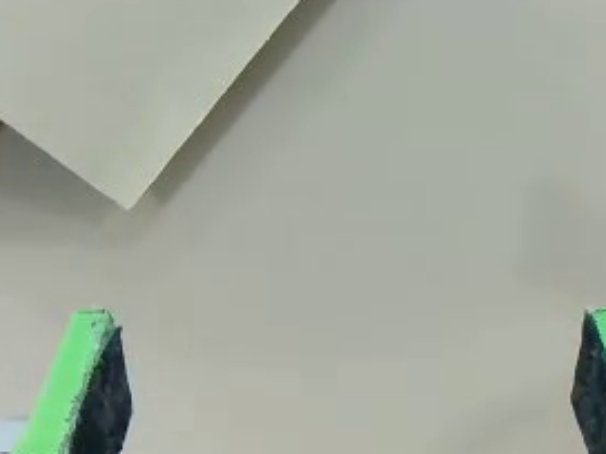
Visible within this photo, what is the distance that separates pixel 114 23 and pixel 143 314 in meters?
0.145

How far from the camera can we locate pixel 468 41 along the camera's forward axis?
393mm

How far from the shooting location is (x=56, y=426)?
112 millimetres

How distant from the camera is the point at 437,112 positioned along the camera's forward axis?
39.3cm

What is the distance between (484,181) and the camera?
0.389m

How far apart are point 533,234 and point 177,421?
0.201m

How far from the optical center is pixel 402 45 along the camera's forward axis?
0.396 metres

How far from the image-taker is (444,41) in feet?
1.294

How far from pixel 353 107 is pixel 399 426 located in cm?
15.9

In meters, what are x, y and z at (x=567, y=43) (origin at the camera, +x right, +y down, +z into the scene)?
(0.135, -0.093, 0.388)

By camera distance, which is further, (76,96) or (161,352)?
(161,352)

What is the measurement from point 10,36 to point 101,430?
0.252 meters

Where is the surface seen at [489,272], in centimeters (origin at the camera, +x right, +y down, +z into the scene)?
(9.0, 2.3, 38.6)

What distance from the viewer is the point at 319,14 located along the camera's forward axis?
0.401 meters

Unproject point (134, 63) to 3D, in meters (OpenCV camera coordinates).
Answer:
(-0.077, -0.072, 0.354)

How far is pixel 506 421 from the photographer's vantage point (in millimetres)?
382

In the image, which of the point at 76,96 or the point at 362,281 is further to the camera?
the point at 362,281

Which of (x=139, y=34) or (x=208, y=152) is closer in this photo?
(x=139, y=34)

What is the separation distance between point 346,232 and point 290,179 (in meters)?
0.038

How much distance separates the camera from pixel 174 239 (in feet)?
1.318

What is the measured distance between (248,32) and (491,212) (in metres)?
0.147
